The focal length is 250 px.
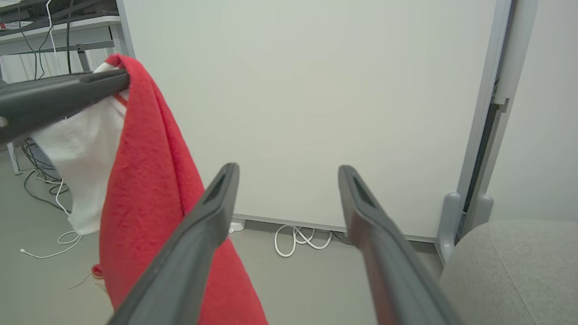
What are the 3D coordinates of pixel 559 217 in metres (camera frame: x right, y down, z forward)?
(0.737, 0.151, 0.645)

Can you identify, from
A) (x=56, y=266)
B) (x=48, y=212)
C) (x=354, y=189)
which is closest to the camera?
(x=354, y=189)

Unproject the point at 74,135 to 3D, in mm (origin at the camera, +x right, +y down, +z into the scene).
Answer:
(-116, -15, 133)

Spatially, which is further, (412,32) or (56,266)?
(56,266)

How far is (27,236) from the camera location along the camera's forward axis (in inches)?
39.37

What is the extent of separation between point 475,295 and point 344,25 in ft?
1.939

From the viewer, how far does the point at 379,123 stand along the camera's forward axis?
672 mm

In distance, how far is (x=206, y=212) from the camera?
78mm

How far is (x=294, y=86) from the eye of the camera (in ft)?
2.256

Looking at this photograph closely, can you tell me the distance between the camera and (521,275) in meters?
0.320

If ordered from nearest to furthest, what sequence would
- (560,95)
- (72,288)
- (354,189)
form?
1. (354,189)
2. (560,95)
3. (72,288)

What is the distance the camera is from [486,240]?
15.98 inches

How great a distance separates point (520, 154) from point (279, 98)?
0.641 m

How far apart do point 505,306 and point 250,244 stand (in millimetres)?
734

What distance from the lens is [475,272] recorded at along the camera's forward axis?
0.380m

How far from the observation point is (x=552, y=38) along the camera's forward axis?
49.7cm

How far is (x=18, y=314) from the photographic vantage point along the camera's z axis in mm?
674

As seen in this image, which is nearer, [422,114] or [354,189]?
[354,189]

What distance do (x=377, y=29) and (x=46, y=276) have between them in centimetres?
124.7

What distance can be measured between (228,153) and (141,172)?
2.371ft

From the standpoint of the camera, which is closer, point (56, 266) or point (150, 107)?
point (150, 107)

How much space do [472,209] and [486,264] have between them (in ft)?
1.330

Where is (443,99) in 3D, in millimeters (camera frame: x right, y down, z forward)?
(377, -155, 606)
